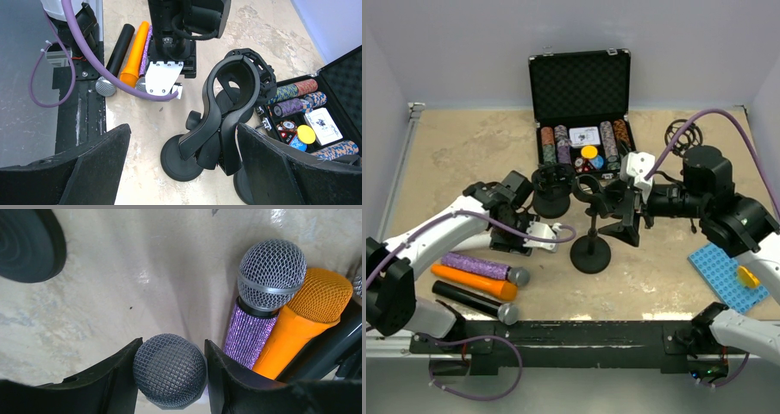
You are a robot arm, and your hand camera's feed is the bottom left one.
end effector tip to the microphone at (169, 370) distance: 4 cm.
